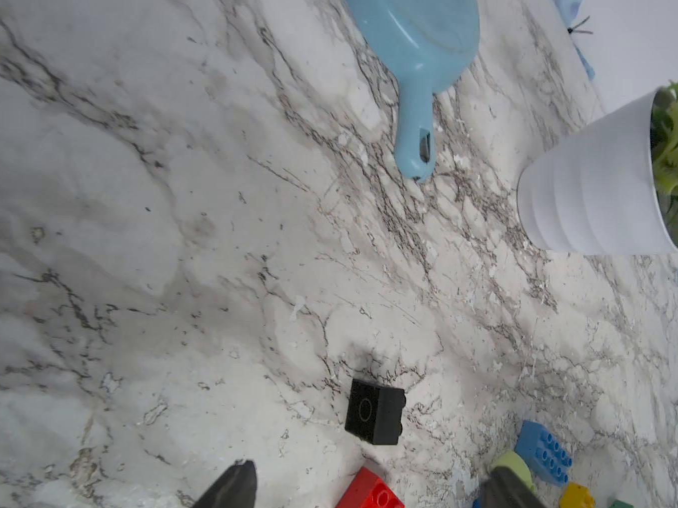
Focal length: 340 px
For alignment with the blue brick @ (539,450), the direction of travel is right.
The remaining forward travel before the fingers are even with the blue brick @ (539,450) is 155 mm.
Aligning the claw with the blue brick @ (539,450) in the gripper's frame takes 163 mm to the right and 181 mm down.
